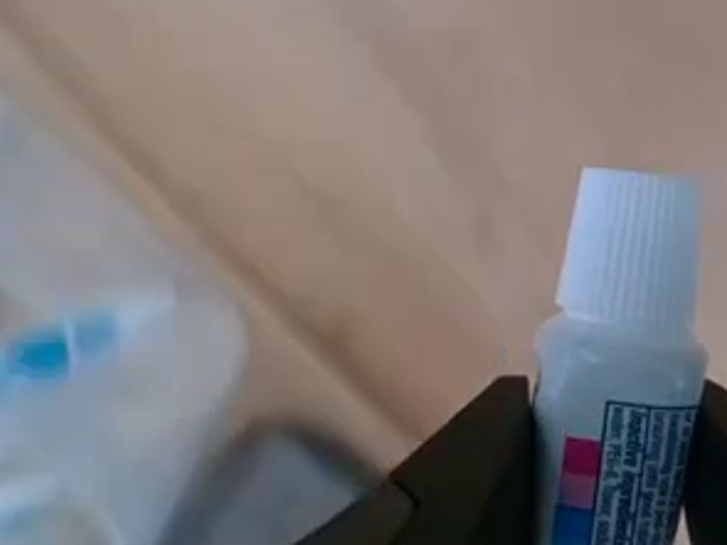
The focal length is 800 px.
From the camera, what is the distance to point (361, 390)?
221 mm

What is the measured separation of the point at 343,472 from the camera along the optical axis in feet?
0.766

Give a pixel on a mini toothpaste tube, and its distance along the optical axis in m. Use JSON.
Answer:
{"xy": [605, 447], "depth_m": 0.087}

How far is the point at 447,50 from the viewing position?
0.178 meters

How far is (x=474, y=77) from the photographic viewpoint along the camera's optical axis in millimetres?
179

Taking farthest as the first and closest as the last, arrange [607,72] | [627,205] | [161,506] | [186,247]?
[161,506], [186,247], [607,72], [627,205]

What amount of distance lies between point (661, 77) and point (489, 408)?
10.9 centimetres

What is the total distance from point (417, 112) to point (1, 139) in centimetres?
10.2

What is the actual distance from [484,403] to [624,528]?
0.072 ft

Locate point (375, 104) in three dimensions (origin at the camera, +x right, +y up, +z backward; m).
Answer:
(0.004, 0.039, -0.187)

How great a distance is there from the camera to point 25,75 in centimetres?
20.5

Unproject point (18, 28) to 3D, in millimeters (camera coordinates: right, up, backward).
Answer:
(-76, 55, -201)

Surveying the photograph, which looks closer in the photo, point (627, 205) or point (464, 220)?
point (627, 205)

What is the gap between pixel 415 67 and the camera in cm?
18.2

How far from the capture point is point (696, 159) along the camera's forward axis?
0.569 ft

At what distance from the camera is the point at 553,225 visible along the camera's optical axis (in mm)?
189

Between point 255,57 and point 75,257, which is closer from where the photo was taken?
point 255,57
